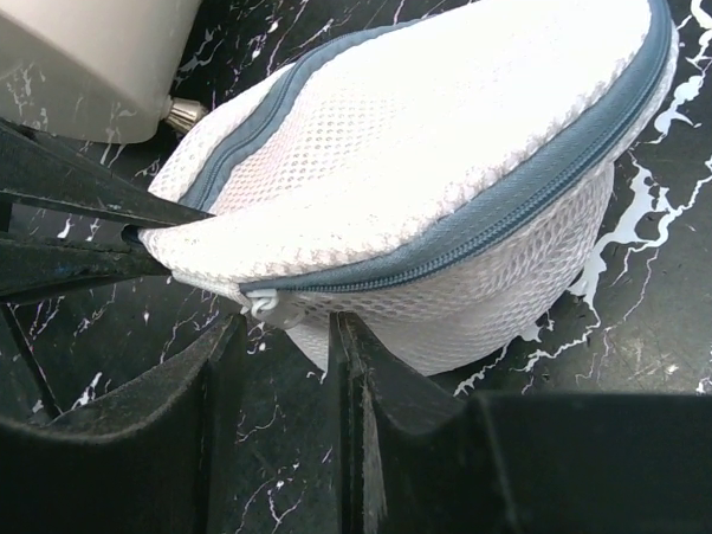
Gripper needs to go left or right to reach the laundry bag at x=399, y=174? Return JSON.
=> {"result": "right"}
